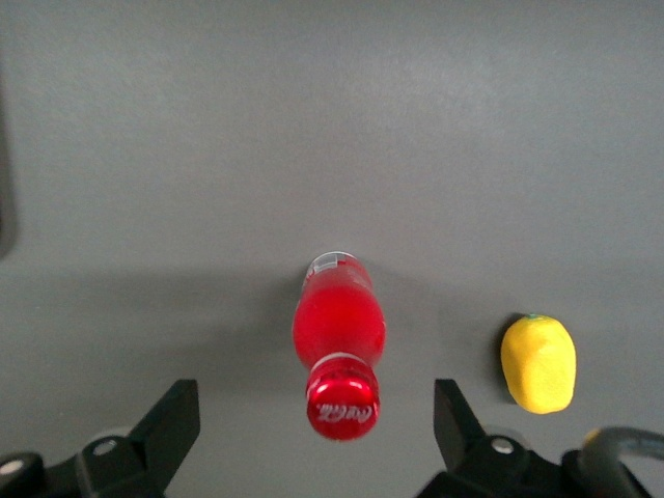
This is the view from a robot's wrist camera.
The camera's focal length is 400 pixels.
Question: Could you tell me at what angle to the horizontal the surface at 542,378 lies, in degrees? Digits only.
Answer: 8

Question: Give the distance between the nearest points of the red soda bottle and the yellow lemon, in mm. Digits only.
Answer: 125

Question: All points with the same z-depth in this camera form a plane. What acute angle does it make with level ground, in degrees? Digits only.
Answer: 10

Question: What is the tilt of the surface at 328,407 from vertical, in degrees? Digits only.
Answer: 87

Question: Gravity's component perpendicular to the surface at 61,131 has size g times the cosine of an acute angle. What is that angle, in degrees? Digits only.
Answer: 0

